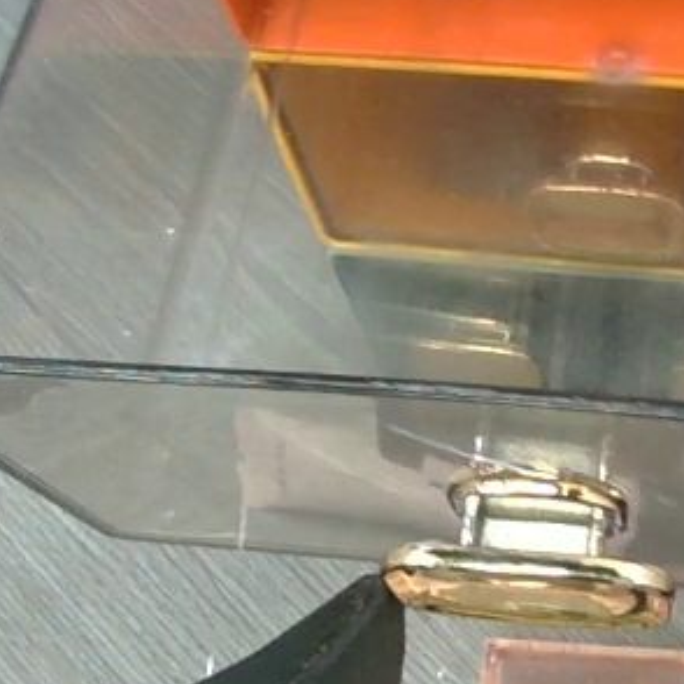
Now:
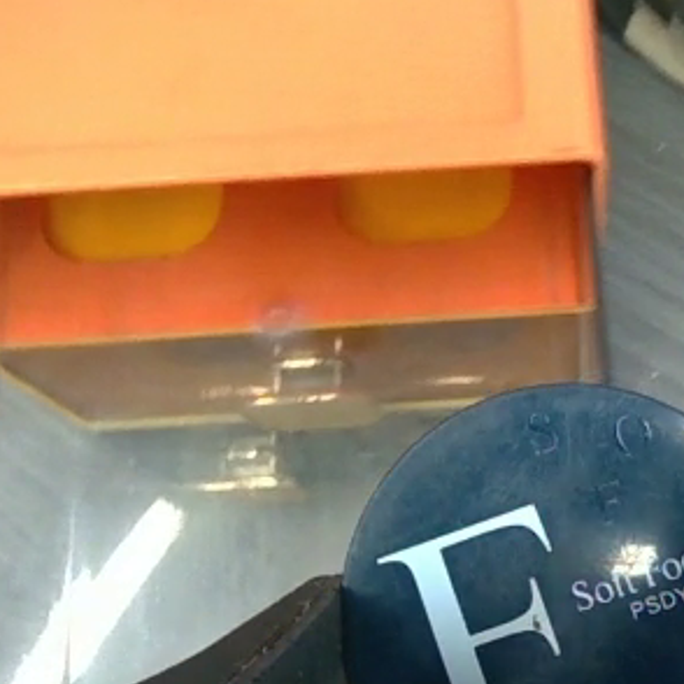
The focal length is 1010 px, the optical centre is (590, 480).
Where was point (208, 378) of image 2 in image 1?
[495, 171]
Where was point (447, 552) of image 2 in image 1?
moved
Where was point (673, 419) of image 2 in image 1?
moved
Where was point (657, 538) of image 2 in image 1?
moved
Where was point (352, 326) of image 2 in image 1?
out of view
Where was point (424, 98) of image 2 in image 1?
out of view
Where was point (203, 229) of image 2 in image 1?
out of view
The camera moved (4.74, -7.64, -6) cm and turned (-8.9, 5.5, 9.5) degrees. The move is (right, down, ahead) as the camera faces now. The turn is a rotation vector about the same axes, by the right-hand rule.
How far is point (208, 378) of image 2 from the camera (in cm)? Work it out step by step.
In image 1: (495, 171)
Lens distortion: small
Corrected for the turn = (495, 171) rotated by (8.9, -5.5, -9.5) degrees = (319, 14)
Shift in y = 14 - 378 = -364 px
Pixels from centre = 14 - 480 = -466 px
Depth = (focal length · move down - pixels from centre · move ahead) / shift = (1010 · (-7.64) - (-466) · (-6)) / (-364) = (-7716.4 - 2796) / (-364) = -10512.4 / (-364) = 28.9 cm
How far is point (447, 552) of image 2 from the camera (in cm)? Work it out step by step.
In image 1: it moved, so can't triangulate
Depth ≈ 13.1 cm
